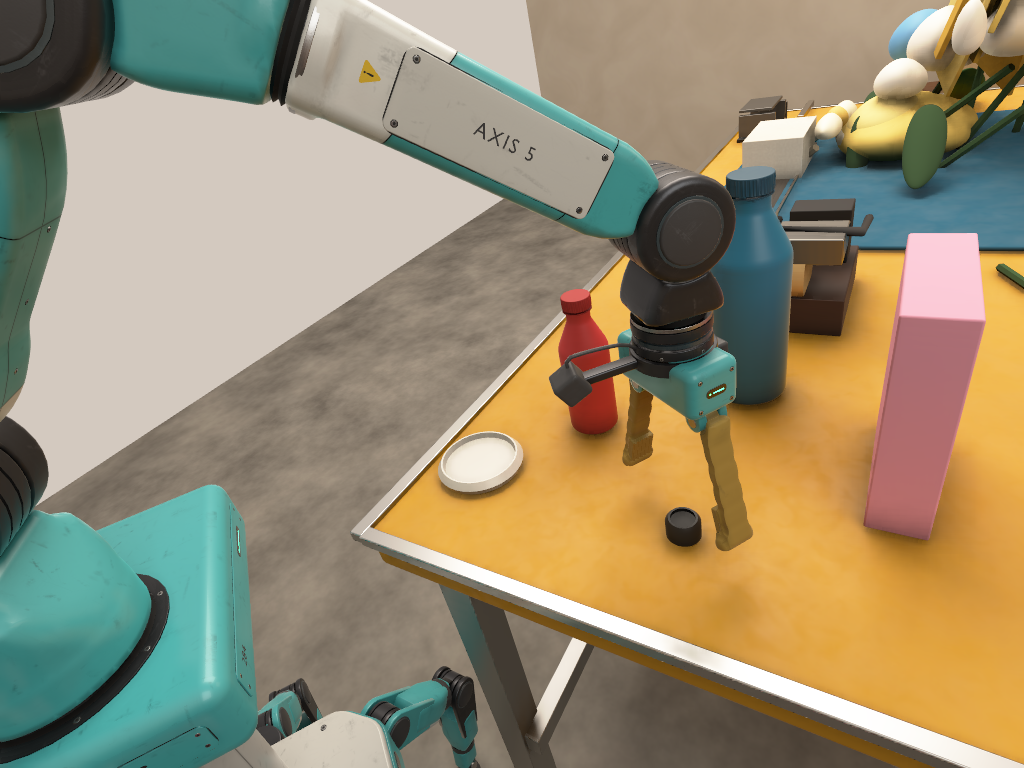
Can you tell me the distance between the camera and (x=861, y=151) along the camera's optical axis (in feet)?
4.258

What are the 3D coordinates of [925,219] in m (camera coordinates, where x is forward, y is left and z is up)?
(1.025, -0.730, 0.290)

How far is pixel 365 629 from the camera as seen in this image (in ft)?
4.792

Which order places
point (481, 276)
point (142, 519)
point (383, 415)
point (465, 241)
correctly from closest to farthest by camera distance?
point (142, 519)
point (383, 415)
point (481, 276)
point (465, 241)

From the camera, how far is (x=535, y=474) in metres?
0.687

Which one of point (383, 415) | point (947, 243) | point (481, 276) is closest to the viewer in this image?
point (947, 243)

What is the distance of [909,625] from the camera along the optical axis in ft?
1.486

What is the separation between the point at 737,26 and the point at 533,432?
3.487 metres

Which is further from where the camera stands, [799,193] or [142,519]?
[799,193]

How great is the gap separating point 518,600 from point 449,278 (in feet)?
9.795

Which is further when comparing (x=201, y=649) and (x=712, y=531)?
(x=712, y=531)

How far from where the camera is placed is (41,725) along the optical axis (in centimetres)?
42.1

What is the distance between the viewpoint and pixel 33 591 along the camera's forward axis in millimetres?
418

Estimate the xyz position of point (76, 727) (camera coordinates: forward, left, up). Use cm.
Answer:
(42.5, 31.9, -25.1)

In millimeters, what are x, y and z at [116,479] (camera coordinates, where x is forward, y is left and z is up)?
(2290, 1559, -376)

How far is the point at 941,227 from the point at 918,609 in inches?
31.45

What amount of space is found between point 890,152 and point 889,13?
94.68 inches

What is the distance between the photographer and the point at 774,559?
0.526m

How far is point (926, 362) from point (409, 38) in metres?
0.414

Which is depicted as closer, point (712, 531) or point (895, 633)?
point (895, 633)

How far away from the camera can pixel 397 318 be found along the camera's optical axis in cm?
305.7

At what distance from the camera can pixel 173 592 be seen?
0.521m

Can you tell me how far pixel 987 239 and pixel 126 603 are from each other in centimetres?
122.5
